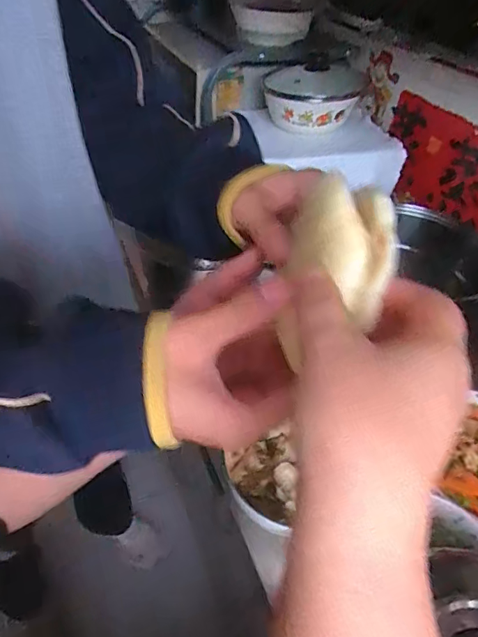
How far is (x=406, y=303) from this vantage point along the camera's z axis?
0.201 metres

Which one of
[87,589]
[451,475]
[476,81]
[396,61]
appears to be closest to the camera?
[451,475]

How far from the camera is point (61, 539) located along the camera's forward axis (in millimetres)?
1149

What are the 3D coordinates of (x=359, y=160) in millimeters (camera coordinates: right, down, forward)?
(235, -307, 876)

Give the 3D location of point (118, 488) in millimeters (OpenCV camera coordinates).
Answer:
(-328, 463, 1223)

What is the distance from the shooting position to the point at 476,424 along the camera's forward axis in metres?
0.636

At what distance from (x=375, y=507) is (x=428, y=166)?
97.6 centimetres

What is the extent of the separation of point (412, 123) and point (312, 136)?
0.976 feet

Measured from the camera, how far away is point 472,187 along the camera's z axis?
85.7cm

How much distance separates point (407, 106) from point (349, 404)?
3.460 feet

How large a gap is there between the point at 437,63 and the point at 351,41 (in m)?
0.203

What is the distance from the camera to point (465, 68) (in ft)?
2.898

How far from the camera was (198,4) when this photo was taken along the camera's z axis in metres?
1.347

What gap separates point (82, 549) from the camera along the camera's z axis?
3.775ft

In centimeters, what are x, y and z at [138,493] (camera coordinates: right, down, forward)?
(-27.5, 47.7, 123.1)

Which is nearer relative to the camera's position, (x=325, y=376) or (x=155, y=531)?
(x=325, y=376)

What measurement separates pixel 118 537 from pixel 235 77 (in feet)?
3.815

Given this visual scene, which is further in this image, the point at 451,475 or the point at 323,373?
the point at 451,475

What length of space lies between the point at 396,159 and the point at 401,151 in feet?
0.063

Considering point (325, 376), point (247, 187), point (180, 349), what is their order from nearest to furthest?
point (325, 376) < point (180, 349) < point (247, 187)

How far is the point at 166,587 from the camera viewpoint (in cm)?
114.8

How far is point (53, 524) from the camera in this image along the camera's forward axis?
1.156 metres
